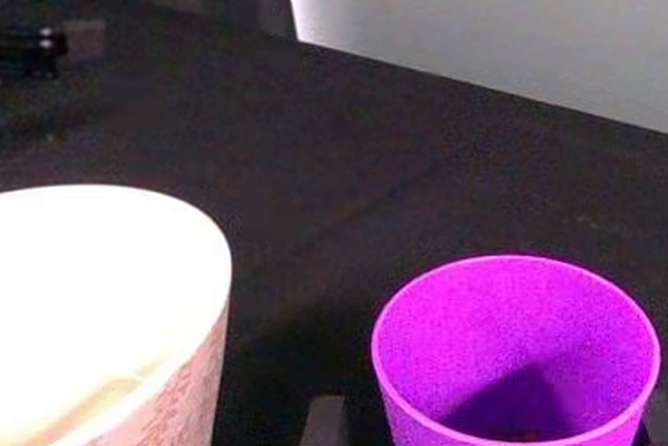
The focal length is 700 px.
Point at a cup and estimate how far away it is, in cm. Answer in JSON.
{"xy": [517, 365], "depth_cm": 19.6}
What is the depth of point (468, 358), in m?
0.20
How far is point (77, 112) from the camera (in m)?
0.50
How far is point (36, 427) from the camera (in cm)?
23.0
